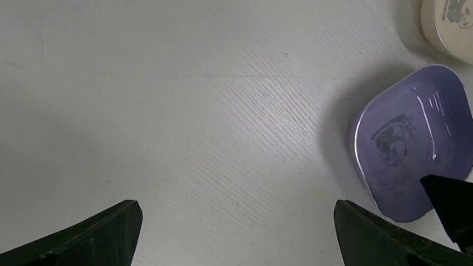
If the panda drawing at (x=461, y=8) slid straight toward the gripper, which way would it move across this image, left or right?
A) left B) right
A

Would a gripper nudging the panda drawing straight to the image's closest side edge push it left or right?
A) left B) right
B

